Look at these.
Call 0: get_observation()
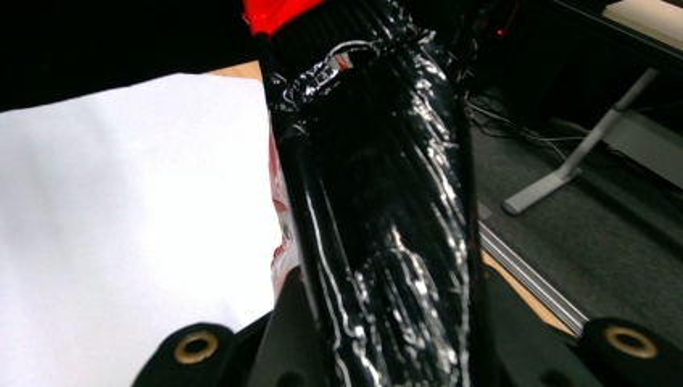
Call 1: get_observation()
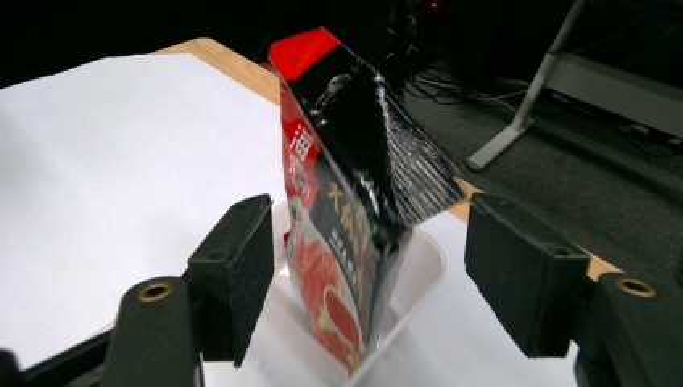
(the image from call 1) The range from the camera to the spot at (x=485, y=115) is six feet.
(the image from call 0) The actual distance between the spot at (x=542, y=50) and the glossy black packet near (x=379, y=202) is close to six feet.
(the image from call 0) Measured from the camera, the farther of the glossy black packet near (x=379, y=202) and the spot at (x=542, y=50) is the spot at (x=542, y=50).
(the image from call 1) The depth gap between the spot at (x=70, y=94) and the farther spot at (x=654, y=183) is three feet.
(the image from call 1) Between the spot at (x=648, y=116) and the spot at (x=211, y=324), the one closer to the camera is the spot at (x=211, y=324).
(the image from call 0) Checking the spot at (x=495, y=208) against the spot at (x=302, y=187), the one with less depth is the spot at (x=302, y=187).
